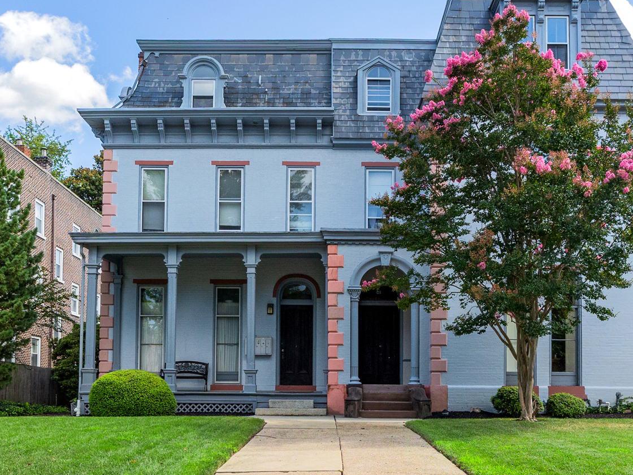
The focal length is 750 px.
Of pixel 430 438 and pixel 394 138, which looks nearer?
pixel 430 438

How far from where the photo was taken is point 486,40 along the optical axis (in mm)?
12958

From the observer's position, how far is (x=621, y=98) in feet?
59.7

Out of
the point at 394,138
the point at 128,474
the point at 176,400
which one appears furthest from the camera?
the point at 176,400

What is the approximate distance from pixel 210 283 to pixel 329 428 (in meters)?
8.11

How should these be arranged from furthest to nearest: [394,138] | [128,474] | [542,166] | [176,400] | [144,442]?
[176,400], [394,138], [542,166], [144,442], [128,474]

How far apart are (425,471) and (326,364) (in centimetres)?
1131

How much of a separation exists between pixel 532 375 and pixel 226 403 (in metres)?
7.78

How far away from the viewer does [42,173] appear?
95.8 feet

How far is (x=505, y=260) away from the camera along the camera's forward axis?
42.9 feet

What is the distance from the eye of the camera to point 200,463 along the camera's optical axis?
789 centimetres

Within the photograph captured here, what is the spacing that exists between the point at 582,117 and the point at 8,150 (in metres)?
20.9

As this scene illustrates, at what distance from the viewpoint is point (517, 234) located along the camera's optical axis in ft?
43.9

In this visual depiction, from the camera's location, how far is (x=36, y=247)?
2833 cm

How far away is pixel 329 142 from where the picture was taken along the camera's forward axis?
20.1m

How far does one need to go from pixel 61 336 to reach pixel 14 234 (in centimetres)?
1072

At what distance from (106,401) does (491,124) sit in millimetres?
9790

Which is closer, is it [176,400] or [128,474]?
[128,474]

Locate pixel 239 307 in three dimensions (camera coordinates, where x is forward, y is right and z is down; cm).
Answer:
(2034, -208, 192)

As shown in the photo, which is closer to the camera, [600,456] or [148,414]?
[600,456]

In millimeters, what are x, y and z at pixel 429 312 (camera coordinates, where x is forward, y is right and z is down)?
(16242, 2470, 1653)

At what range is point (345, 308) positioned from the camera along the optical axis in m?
17.8

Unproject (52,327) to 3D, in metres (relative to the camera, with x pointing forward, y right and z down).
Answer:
(21.71, -7.57, 2.60)
